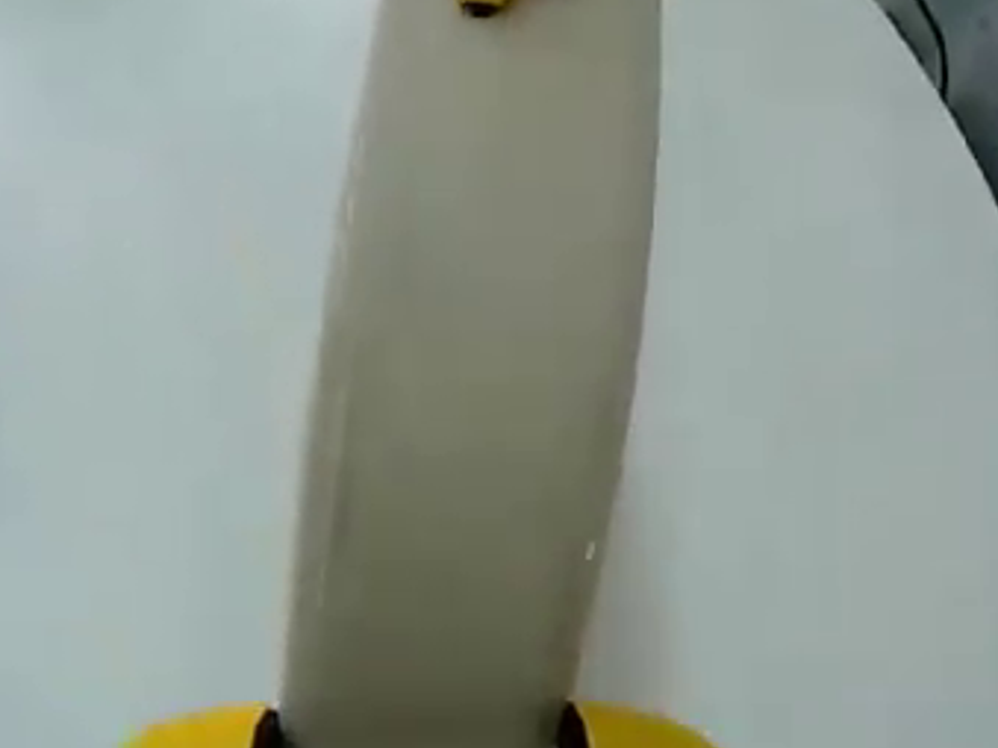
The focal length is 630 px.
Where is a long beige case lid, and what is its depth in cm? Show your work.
Pixel: (478, 393)
Edge pixels: (310, 408), (622, 448)
Size in the image = √((622 - 310)² + (448 - 408)²) = 315 px
Physical size ≈ 5.4 cm
Distance = focal length × physical size / size in the image = 630 × 5.4 / 315 = 10.8 cm
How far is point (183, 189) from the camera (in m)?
0.231
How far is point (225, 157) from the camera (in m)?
0.233
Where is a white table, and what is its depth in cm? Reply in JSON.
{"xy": [57, 393], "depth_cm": 21.2}
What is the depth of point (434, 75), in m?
0.093
